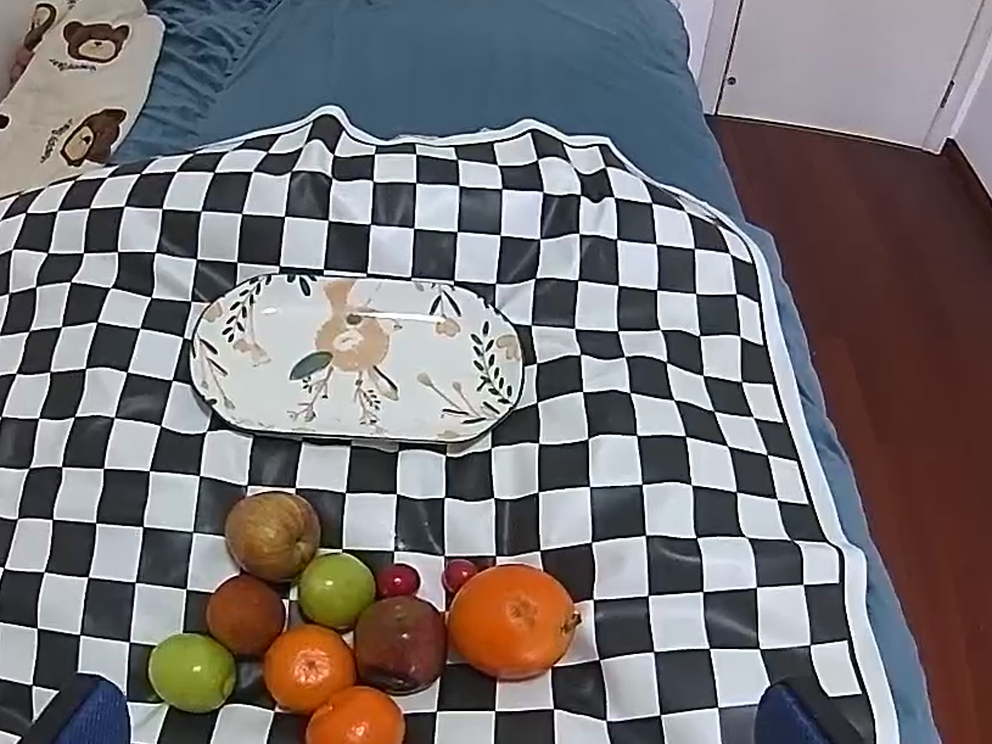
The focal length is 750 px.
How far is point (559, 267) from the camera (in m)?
0.65
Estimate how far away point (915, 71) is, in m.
1.73
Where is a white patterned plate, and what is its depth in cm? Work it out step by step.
Pixel: (301, 356)
Edges: (189, 349), (522, 367)
Apparent size = sqrt((522 - 189)^2 + (367 - 349)^2) = 333 px
Actual size ≈ 27.8 cm
Depth = focal length * actual size / apparent size = 750 * 27.8 / 333 = 62.6 cm
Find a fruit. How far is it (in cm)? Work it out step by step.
Pixel: (510, 619)
Edges: (457, 593), (566, 647)
Apparent size = sqrt((566 - 457)^2 + (647 - 593)^2) = 122 px
Actual size ≈ 8.0 cm
Depth = focal length * actual size / apparent size = 750 * 8.0 / 122 = 49.2 cm
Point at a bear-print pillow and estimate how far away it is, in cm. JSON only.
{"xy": [78, 91], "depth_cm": 125.8}
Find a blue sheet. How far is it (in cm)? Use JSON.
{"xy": [599, 52], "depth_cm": 135.7}
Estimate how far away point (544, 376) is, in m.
0.62
